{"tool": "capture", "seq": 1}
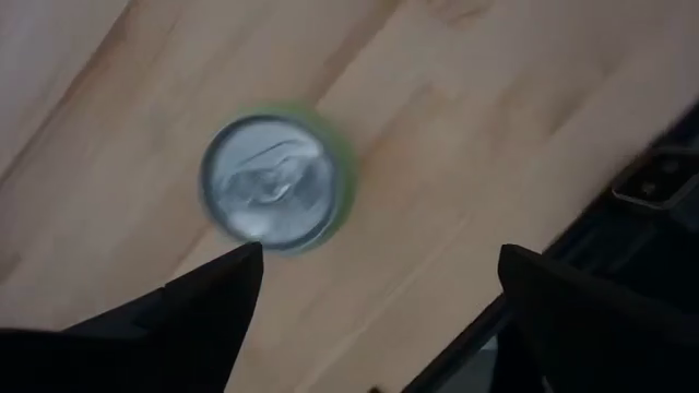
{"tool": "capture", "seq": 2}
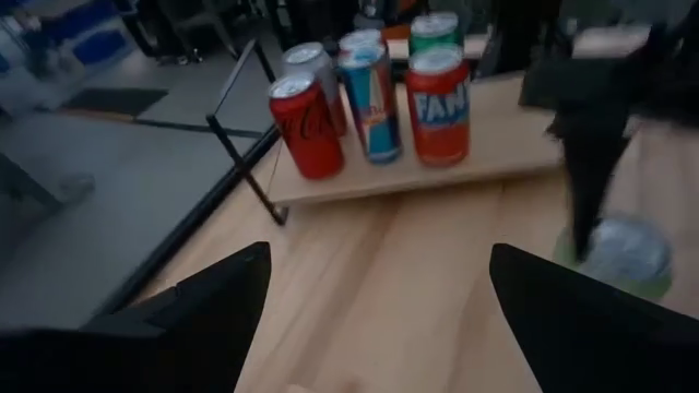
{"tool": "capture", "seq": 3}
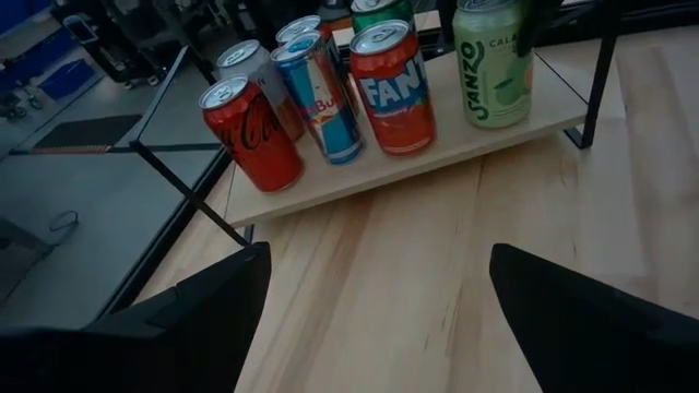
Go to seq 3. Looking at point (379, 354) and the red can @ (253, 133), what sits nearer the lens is point (379, 354).
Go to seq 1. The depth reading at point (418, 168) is 0.26m.
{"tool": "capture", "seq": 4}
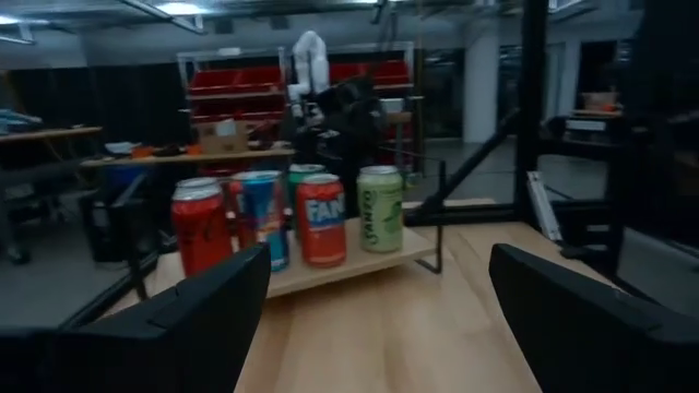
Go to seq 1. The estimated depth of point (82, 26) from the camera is 0.24m.
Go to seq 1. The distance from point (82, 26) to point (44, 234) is 0.15m.
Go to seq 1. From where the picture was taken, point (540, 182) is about 0.26m away.
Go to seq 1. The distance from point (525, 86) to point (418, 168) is 0.10m.
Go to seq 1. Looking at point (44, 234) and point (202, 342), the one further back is point (44, 234).
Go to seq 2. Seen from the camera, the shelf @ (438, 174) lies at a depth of 0.42m.
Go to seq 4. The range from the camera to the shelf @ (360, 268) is 0.51m.
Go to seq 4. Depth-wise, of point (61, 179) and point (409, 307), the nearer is point (409, 307).
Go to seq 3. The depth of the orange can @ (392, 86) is 0.31m.
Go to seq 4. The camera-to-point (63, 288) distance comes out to 2.42m.
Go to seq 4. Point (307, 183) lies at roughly 0.47m from the camera.
